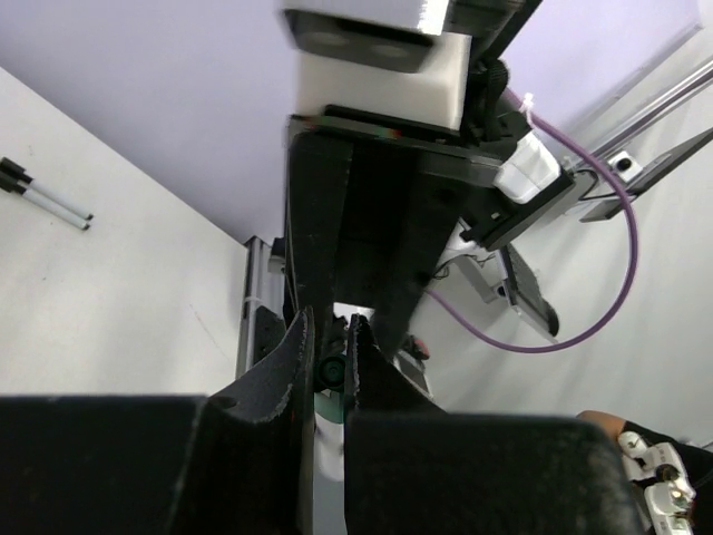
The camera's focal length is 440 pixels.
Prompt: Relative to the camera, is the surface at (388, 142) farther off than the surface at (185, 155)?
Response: nope

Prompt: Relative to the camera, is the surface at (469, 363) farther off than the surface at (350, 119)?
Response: yep

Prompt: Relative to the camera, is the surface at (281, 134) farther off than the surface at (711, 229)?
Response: nope

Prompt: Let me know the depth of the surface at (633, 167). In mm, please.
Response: around 793 mm

